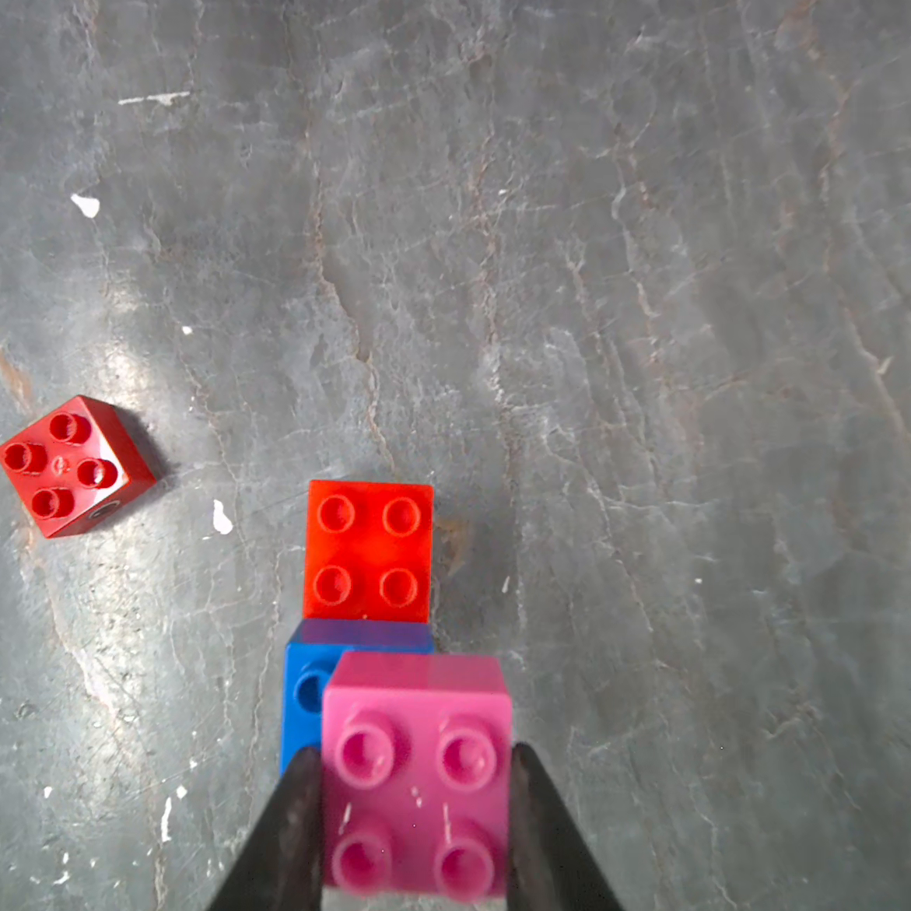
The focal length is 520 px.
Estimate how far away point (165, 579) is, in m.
0.184
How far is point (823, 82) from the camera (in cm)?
20.4
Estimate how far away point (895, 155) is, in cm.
20.4
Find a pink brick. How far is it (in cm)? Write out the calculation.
Location: (415, 711)
Edges: (324, 773), (507, 779)
Span in pixels = sqrt((507 - 324)^2 + (779 - 773)^2) = 183 px
Physical span ≈ 3.0 cm
Distance from the camera = focal length * physical span / span in pixels = 520 * 3.0 / 183 = 8.5 cm
